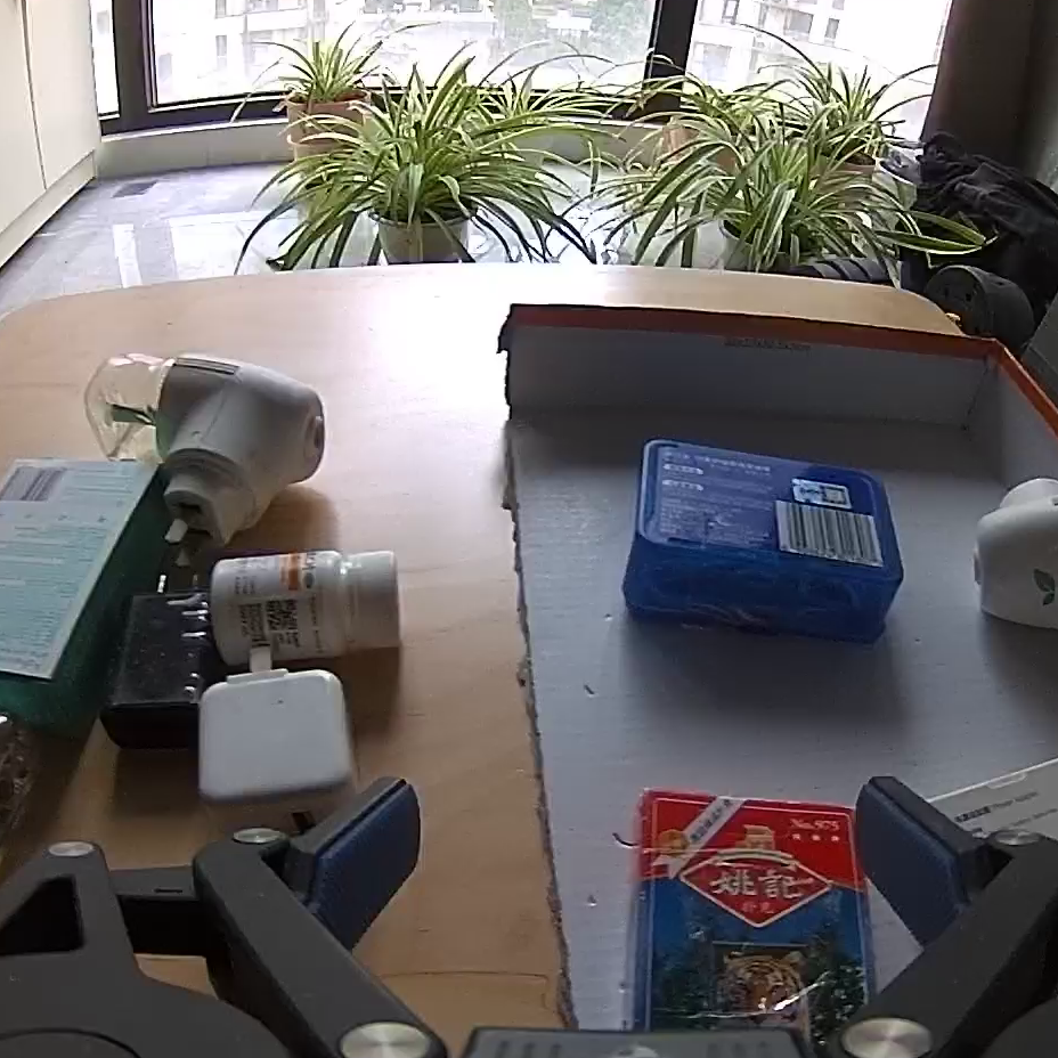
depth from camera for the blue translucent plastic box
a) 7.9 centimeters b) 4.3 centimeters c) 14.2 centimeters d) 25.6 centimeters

d)

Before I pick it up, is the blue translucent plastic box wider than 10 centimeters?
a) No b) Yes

a)

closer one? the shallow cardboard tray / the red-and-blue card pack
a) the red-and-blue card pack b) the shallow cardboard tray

a)

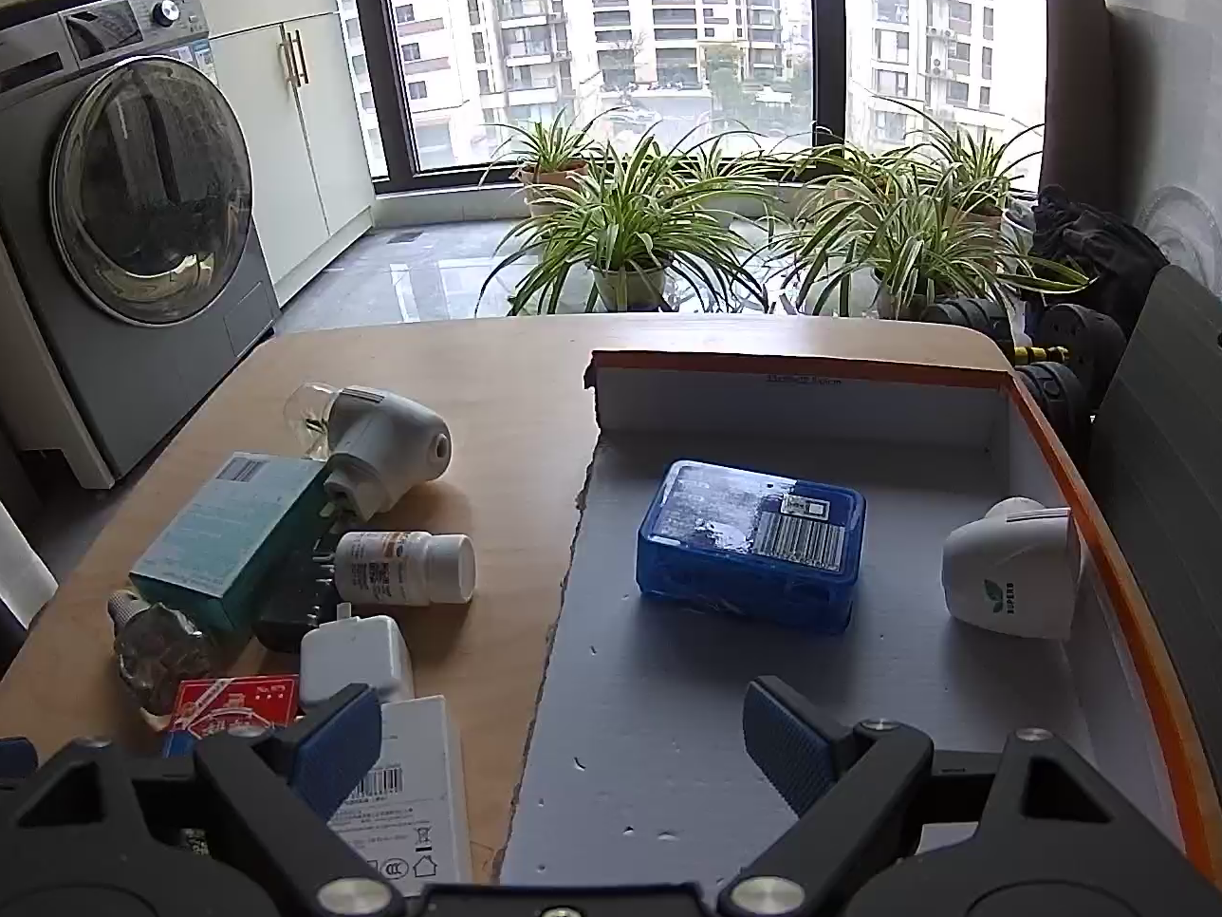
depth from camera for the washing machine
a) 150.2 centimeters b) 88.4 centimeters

b)

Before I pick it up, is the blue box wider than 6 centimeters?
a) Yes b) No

a)

